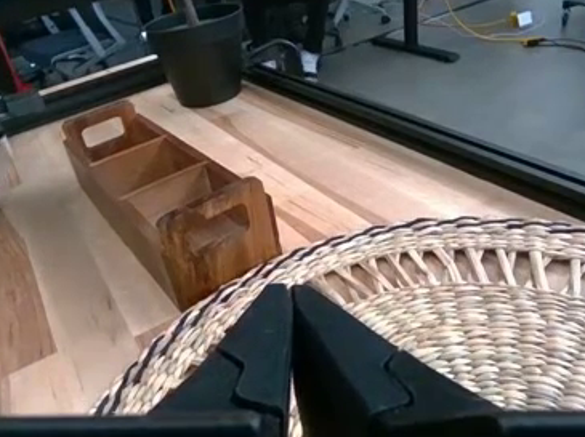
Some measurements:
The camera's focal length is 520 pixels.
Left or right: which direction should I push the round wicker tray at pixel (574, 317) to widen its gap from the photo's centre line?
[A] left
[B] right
B
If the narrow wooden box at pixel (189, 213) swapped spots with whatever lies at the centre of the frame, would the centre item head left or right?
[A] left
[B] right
A
